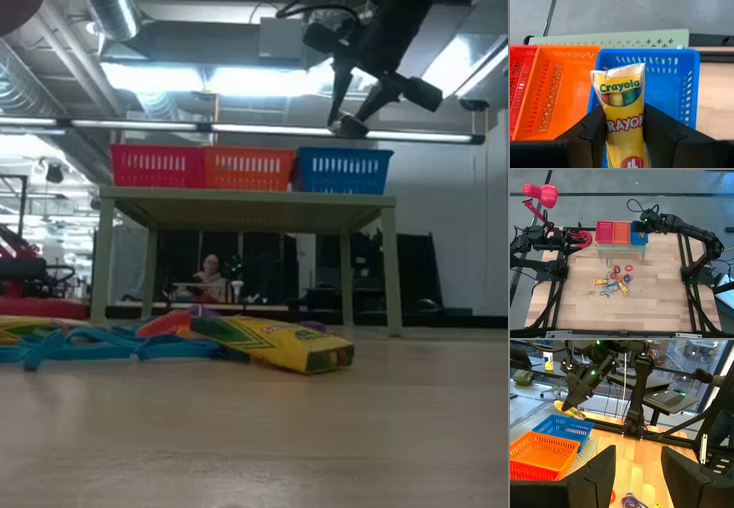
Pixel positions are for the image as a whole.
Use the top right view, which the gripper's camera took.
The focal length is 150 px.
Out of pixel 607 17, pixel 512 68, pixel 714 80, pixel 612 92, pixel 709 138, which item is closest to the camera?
pixel 709 138

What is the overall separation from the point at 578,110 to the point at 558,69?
8.2 centimetres

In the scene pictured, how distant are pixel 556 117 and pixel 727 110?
32.7 centimetres

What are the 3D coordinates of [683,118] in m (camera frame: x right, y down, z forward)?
(0.068, 0.038, 0.171)

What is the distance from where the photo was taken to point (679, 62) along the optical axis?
176 mm

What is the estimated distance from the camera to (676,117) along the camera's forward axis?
0.20 m

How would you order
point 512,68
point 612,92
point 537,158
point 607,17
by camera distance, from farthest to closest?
point 607,17, point 512,68, point 612,92, point 537,158

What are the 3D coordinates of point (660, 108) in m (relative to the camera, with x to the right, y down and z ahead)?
(0.051, 0.033, 0.205)

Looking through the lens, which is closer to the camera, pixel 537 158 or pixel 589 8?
pixel 537 158

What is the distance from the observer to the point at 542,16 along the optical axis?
1829 millimetres

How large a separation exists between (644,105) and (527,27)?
230.3 cm

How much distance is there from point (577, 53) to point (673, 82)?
0.14 meters

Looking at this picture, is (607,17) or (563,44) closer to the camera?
(563,44)

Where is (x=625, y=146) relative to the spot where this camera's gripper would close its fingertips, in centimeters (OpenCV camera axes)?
(-0.1, 1.9, -1.9)

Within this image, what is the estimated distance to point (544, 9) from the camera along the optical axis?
72.41 inches

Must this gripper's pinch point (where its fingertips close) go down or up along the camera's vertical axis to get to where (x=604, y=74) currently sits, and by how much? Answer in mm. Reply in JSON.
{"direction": "up", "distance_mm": 23}

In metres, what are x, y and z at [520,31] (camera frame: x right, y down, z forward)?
(-1.362, -0.696, 1.908)

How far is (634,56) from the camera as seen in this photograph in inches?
7.18

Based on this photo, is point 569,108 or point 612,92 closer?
point 612,92

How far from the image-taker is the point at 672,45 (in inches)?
8.81

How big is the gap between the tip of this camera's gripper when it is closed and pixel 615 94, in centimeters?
2.8

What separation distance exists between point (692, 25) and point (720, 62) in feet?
3.47

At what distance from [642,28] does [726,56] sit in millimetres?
1143

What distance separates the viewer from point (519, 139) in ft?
0.67

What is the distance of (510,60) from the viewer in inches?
11.02

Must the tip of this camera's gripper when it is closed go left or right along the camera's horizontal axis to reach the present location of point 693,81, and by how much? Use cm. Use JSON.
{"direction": "right", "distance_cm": 6.8}

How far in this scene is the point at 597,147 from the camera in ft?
0.23
